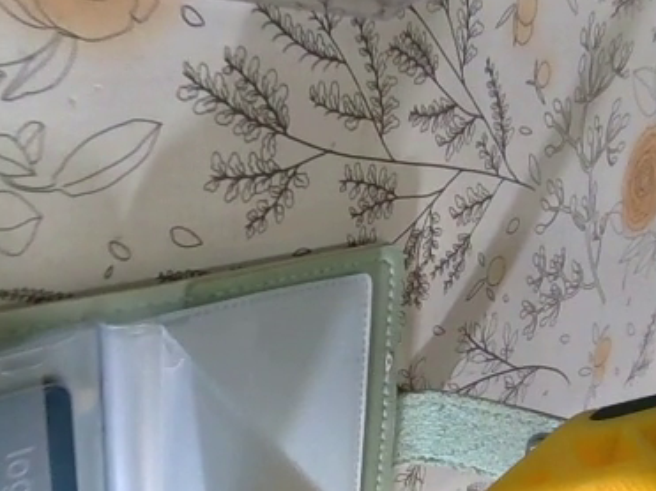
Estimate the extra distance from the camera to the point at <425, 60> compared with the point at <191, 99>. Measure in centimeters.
4.2 cm
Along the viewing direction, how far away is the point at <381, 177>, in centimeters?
15.7 cm
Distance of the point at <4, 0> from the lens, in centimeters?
9.4 cm
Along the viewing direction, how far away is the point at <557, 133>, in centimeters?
20.9 cm
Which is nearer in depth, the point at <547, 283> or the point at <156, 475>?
the point at <156, 475>
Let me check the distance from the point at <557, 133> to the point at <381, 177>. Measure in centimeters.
7.7 cm
